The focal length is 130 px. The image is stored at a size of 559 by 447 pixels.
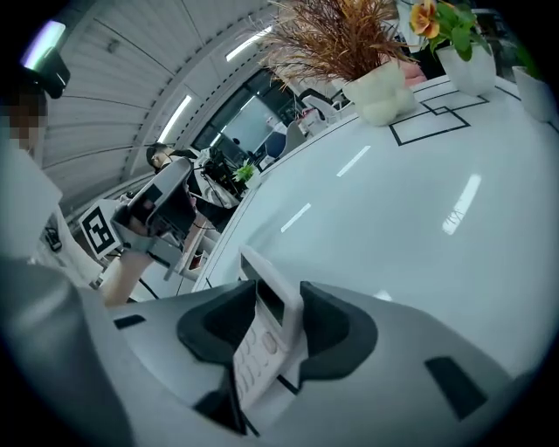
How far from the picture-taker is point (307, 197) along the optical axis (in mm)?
193

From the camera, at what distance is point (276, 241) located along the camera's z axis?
189 mm

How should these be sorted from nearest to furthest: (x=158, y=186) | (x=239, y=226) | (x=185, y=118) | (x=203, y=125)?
1. (x=158, y=186)
2. (x=239, y=226)
3. (x=185, y=118)
4. (x=203, y=125)

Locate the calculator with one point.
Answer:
[263, 343]

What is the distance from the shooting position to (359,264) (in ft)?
0.291

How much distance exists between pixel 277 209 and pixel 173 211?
0.173 metres

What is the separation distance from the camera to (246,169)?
1.366 feet

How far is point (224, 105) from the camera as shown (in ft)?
10.143

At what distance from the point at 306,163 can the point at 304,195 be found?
0.111 m

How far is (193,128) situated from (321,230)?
4.831 m

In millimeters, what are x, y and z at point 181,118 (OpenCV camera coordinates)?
(-2462, -2568, 2367)

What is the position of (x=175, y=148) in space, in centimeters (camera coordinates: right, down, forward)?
(-317.9, -220.0, 317.2)

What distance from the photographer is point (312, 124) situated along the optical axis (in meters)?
3.056

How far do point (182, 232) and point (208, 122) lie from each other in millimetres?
4835

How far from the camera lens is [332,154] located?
0.698 feet

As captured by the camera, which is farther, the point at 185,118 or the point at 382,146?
the point at 185,118

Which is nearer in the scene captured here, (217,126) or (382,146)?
(382,146)

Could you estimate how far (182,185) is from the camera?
15.9 cm
